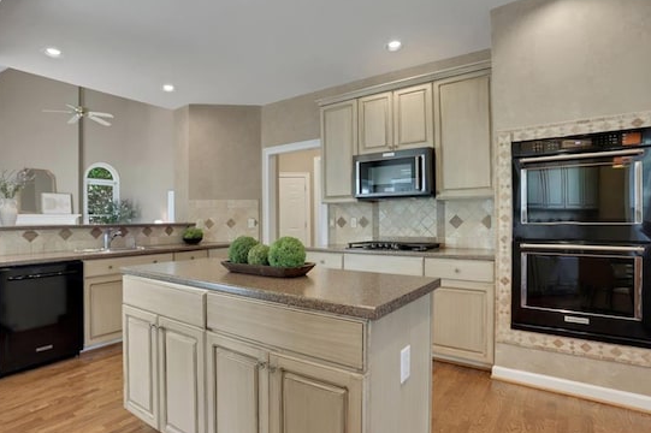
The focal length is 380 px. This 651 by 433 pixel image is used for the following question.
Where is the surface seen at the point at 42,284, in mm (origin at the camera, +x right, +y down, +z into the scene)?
(-2255, 542, 2858)

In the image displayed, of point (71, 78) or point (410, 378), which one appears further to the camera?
point (71, 78)

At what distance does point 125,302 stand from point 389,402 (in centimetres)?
152

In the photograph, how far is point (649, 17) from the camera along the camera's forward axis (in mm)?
2401

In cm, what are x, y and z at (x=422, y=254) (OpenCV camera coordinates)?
(80, 32, 316)

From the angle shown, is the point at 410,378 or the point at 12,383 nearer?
the point at 410,378

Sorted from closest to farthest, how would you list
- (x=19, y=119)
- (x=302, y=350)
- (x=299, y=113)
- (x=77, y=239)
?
(x=302, y=350) < (x=77, y=239) < (x=299, y=113) < (x=19, y=119)

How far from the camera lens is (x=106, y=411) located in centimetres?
222

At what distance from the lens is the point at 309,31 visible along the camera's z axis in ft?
10.2

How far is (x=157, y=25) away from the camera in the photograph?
290 cm

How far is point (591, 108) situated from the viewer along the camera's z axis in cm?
255

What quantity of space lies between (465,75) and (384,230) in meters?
1.65

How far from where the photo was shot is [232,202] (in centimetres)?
504

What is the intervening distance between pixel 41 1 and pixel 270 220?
3.22 meters

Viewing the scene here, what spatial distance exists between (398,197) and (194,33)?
2.31 m

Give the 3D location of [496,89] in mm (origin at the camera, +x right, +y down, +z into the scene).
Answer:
(1261, -941, 2892)

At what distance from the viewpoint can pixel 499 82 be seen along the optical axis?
2.87 m

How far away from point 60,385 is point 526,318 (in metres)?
3.36

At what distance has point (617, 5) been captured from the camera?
8.13 feet

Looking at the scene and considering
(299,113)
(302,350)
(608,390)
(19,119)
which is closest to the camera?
(302,350)

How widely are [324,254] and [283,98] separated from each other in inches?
87.9

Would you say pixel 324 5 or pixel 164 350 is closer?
pixel 164 350

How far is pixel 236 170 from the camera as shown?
5041mm
